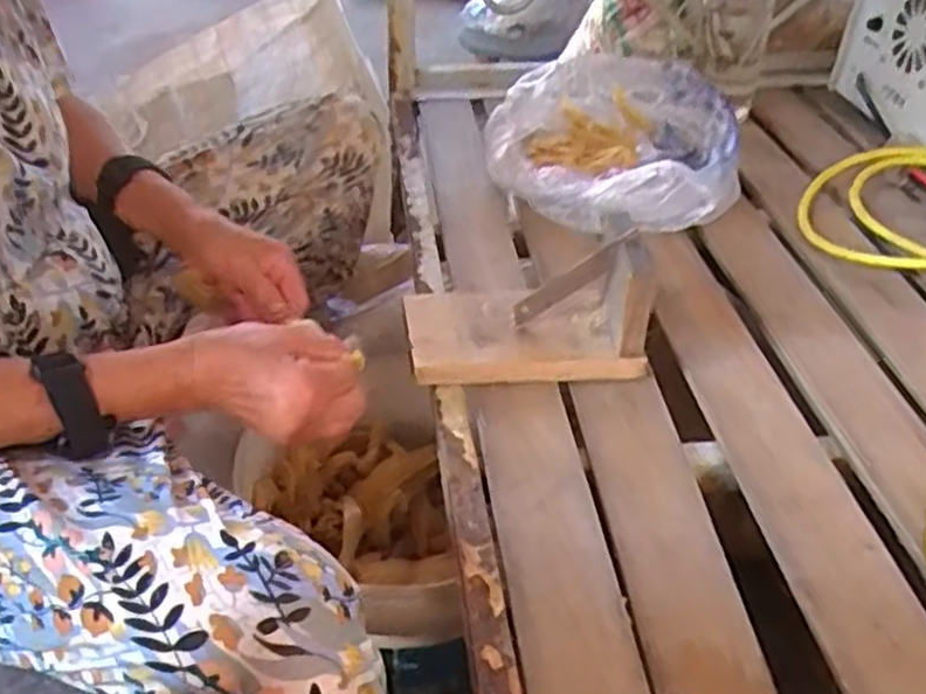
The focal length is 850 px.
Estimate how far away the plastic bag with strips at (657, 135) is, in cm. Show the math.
Opposite edges: (484, 143), (739, 143)
True span ≈ 24.7 cm
Span in the image = 739 - 484 = 255 px
Distance from the camera = focal length · true span / span in the image = 850 · 24.7 / 255 = 82.3 cm
